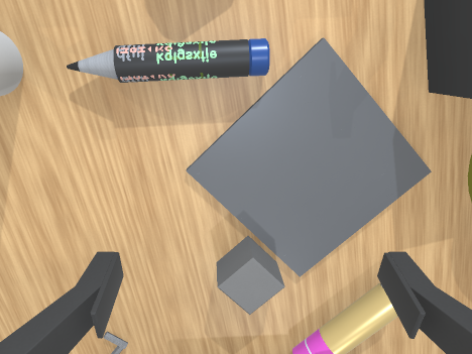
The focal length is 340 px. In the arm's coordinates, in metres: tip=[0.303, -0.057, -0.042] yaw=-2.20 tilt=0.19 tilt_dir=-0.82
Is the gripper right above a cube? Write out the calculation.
Cube: pixel (248, 275)
Where the gripper would land: (240, 210)
Offset right in the image ≈ 0.003 m
Offset up in the image ≈ -0.025 m
Image right, in the arm's axes = (cos(yaw), sin(yaw)) = (cos(-2.20), sin(-2.20)) = (-0.589, -0.808)
Image up, in the arm's axes = (-sin(yaw), cos(yaw)) = (0.808, -0.589)
Move = offset right · image right + offset up · image up = 0.003 · (-0.589, -0.808) + (-0.025) · (0.808, -0.589) = (-0.022, 0.012) m
Target = tip + move = (0.303, -0.057) + (-0.022, 0.012) = (0.281, -0.045) m
Length of the move = √((-0.022)² + 0.012²) = 0.025 m
Lined up (within 0.02 m)? 0.025 ≥ 0.02, so no
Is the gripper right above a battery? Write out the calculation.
Battery: pixel (344, 332)
Where the gripper would land: (240, 210)
Offset right in the image ≈ 0.058 m
Offset up in the image ≈ -0.068 m
Image right, in the arm's axes = (cos(yaw), sin(yaw)) = (cos(-2.20), sin(-2.20)) = (-0.589, -0.808)
Image up, in the arm's axes = (-sin(yaw), cos(yaw)) = (0.808, -0.589)
Move = offset right · image right + offset up · image up = 0.058 · (-0.589, -0.808) + (-0.068) · (0.808, -0.589) = (-0.089, -0.007) m
Target = tip + move = (0.303, -0.057) + (-0.089, -0.007) = (0.214, -0.064) m
Length of the move = √((-0.089)² + (-0.007)²) = 0.089 m
Lined up (within 0.02 m)? 0.089 ≥ 0.02, so no
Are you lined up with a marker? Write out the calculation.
Marker: pixel (180, 61)
Where the gripper would land: (240, 210)
Offset right in the image ≈ -0.027 m
Offset up in the image ≈ 0.072 m
Image right, in the arm's axes = (cos(yaw), sin(yaw)) = (cos(-2.20), sin(-2.20)) = (-0.589, -0.808)
Image up, in the arm's axes = (-sin(yaw), cos(yaw)) = (0.808, -0.589)
Move = offset right · image right + offset up · image up = -0.027 · (-0.589, -0.808) + 0.072 · (0.808, -0.589) = (0.074, -0.021) m
Target = tip + move = (0.303, -0.057) + (0.074, -0.021) = (0.377, -0.078) m
Length of the move = √(0.074² + (-0.021)²) = 0.077 m
Lined up (within 0.02 m)? 0.077 ≥ 0.02, so no
